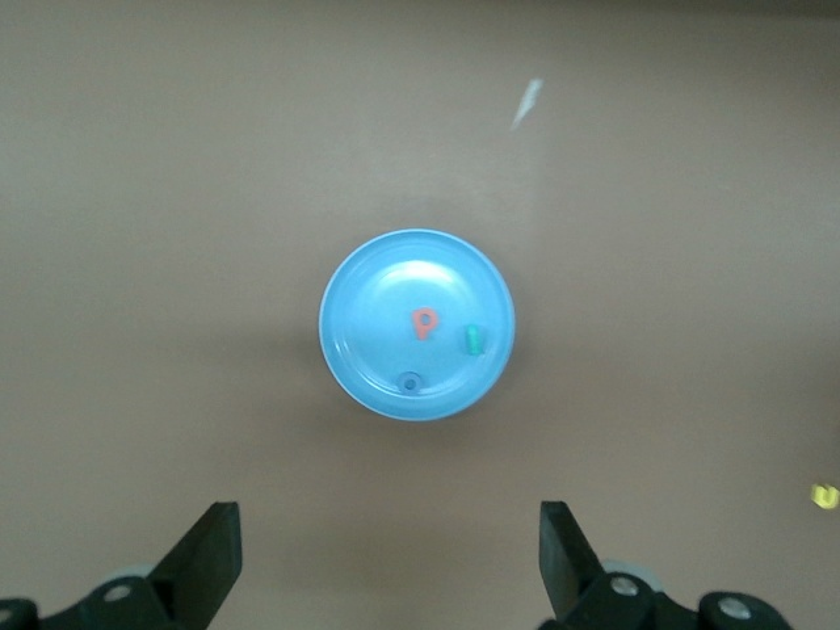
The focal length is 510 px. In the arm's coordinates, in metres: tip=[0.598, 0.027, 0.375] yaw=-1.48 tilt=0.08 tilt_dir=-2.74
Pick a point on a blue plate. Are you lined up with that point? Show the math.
Blue plate: pixel (418, 322)
Where the gripper would land: (405, 320)
Offset right in the picture: about 0.013 m
Offset up in the picture: about -0.002 m
Picture right, in the arm's axes = (cos(yaw), sin(yaw)) = (cos(-1.48), sin(-1.48)) = (0.091, -0.996)
Picture up, in the arm's axes = (-sin(yaw), cos(yaw)) = (0.996, 0.091)
Move = offset right * picture right + offset up * picture up = 0.013 * (0.091, -0.996) + (-0.002) * (0.996, 0.091) = (-0.001, -0.013) m
New position = tip + move = (0.598, 0.027) + (-0.001, -0.013) = (0.597, 0.014) m
Length of the move = sqrt((-0.001)^2 + (-0.013)^2) = 0.013 m
Lined up (within 0.02 m)? 0.013 < 0.02, so yes
